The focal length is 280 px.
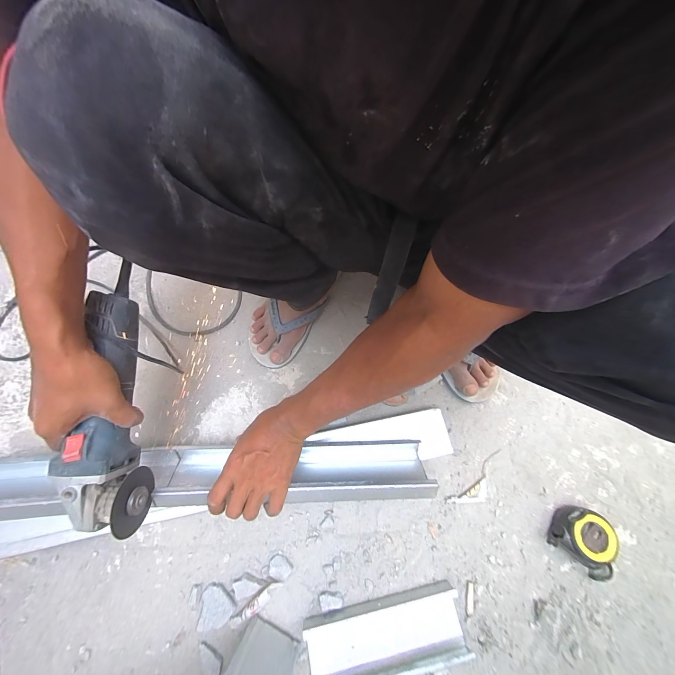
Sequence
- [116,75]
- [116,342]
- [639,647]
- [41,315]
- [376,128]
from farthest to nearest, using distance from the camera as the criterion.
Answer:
[639,647] → [116,342] → [41,315] → [376,128] → [116,75]

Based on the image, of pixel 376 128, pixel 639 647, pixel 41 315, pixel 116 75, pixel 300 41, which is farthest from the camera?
pixel 639 647

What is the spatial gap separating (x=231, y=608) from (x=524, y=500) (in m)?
0.477

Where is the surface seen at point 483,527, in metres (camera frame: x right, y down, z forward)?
(0.233, 0.302, 0.452)

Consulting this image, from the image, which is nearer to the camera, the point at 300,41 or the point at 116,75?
the point at 116,75

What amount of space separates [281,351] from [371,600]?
39.9cm

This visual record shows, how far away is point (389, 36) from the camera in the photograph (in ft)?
0.423

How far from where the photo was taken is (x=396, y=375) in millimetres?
254

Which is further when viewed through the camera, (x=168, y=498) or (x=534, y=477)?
(x=534, y=477)

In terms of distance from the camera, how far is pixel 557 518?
1.447 feet

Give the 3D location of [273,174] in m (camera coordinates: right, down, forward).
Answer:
(-0.042, -0.107, 0.186)

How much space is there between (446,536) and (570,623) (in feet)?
0.632

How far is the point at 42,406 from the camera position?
0.287m

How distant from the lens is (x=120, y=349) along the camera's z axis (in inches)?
13.30

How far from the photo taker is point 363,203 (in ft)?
0.923

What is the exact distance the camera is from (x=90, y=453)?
1.015 feet

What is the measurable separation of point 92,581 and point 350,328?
0.560 metres

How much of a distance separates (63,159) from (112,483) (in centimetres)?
34.1

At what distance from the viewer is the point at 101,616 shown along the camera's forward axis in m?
0.408

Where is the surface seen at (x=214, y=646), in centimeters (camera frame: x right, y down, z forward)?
(-17.0, 42.8, 39.3)

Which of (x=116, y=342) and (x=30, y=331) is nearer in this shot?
(x=30, y=331)

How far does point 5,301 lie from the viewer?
56.9 centimetres

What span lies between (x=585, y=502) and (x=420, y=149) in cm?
59.0
